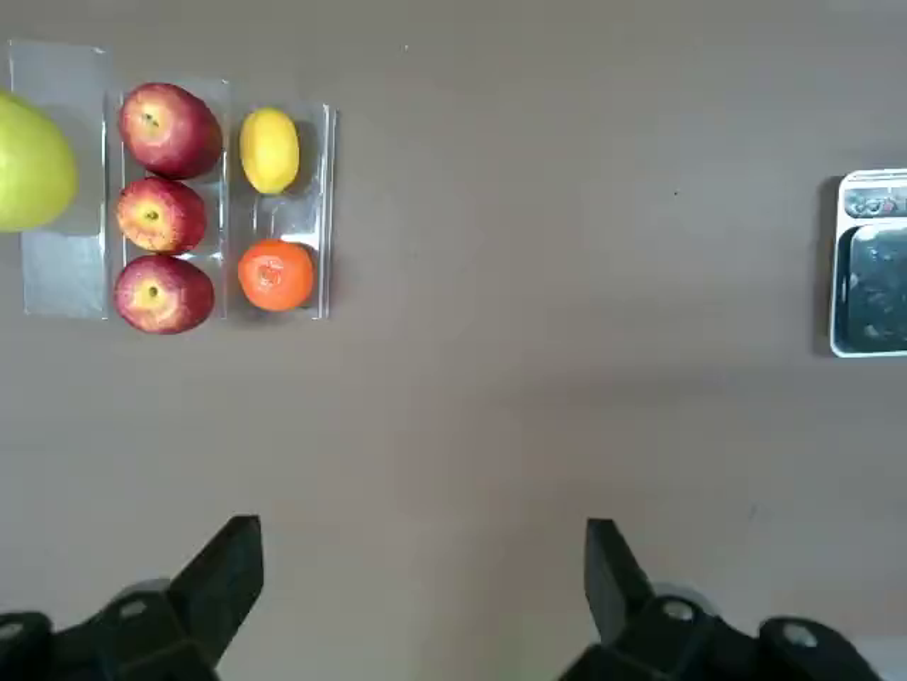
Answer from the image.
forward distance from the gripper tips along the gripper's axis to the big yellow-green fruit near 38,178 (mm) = 276
